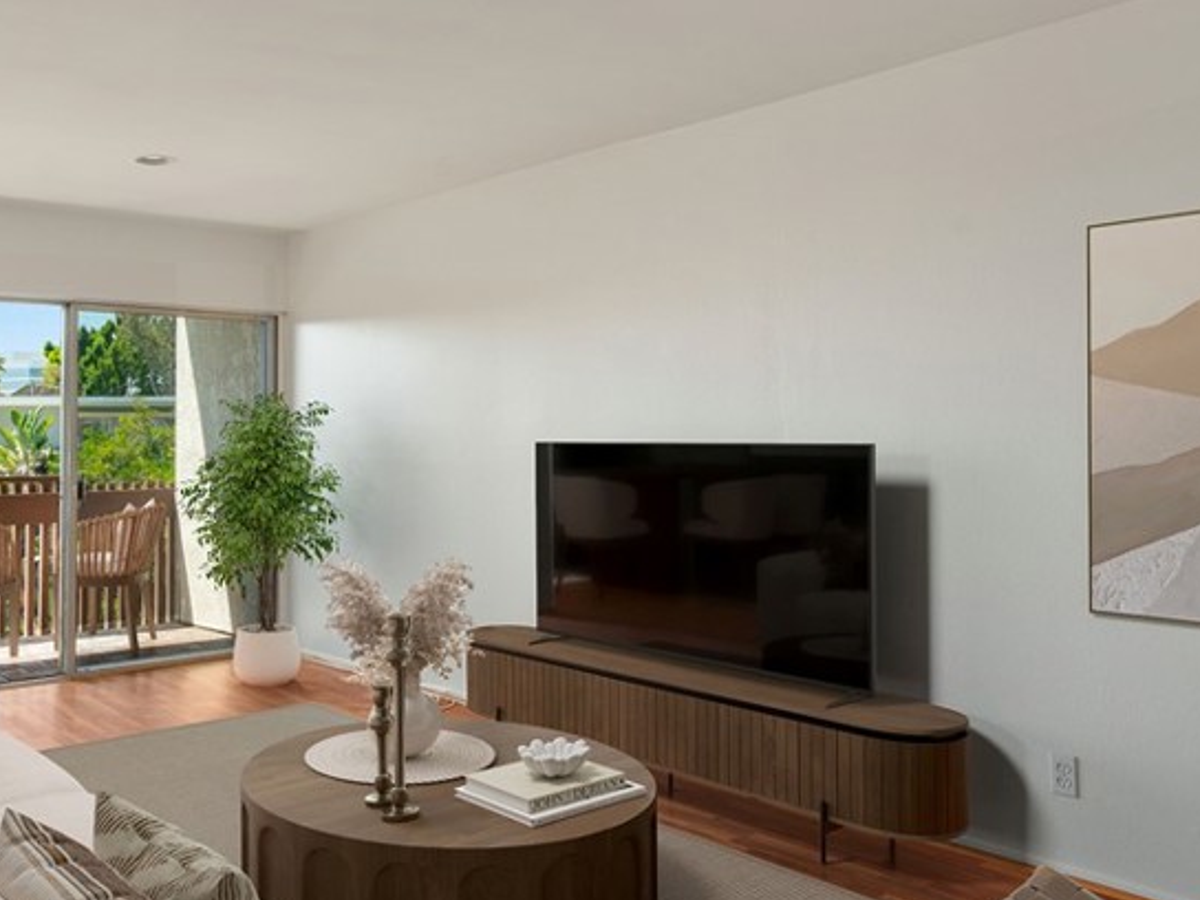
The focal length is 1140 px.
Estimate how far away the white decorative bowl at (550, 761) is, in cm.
289.1
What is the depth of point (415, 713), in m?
3.09
